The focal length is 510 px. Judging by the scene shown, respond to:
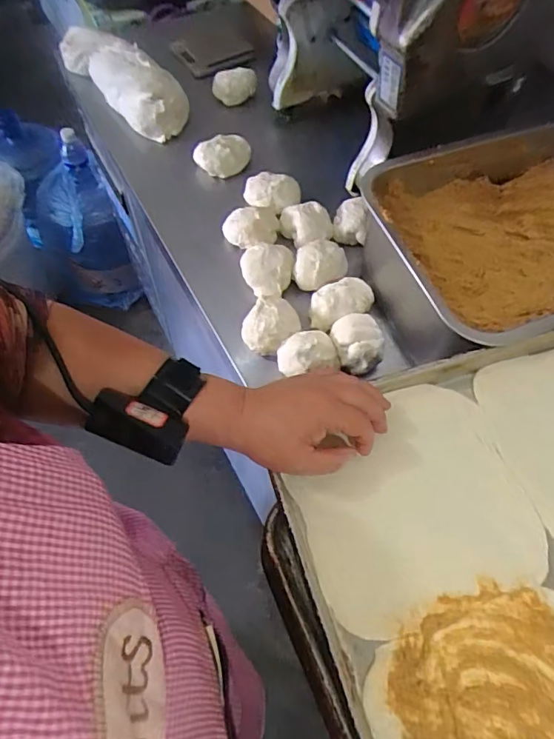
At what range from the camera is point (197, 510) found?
128.6 centimetres

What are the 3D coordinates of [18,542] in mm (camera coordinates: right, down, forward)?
(-121, 81, 237)

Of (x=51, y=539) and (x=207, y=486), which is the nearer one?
(x=51, y=539)

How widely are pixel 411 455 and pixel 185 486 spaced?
93.4 cm

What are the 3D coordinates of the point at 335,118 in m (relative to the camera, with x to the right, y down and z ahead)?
(0.095, -0.412, 0.832)

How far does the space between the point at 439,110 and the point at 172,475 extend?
1000 mm

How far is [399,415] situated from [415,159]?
1.054 ft

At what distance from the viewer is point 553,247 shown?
620mm

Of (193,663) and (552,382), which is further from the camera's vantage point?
(552,382)

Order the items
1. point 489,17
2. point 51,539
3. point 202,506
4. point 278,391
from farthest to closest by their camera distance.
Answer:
point 202,506 → point 489,17 → point 278,391 → point 51,539

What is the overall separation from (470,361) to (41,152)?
1.254 m

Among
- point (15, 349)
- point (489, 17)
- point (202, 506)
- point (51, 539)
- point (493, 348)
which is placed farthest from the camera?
point (202, 506)

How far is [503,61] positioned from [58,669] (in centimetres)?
76.9

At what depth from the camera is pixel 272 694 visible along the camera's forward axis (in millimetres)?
1128

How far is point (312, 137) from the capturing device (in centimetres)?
82.1

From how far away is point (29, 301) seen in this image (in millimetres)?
382

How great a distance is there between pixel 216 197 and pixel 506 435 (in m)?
0.542

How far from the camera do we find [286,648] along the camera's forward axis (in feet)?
3.867

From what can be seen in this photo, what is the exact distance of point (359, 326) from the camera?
0.621 meters

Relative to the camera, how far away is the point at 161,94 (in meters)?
0.762

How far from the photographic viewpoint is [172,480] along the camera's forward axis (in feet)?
4.245

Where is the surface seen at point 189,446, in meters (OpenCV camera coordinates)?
(-0.223, 0.199, 1.304)

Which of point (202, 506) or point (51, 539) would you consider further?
point (202, 506)
